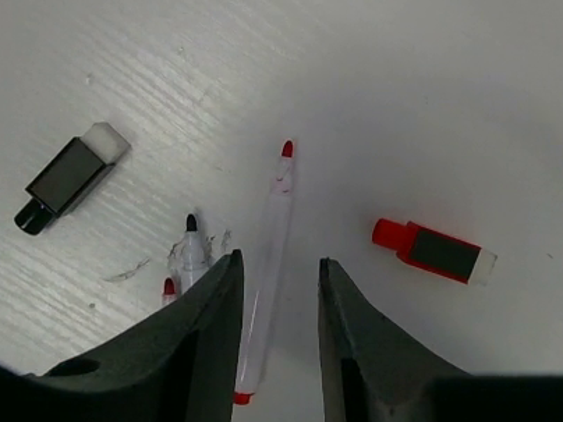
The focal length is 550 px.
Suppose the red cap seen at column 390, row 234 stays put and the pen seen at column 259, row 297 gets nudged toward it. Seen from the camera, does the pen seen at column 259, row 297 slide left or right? Right
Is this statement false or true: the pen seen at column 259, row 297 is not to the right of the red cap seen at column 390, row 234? True
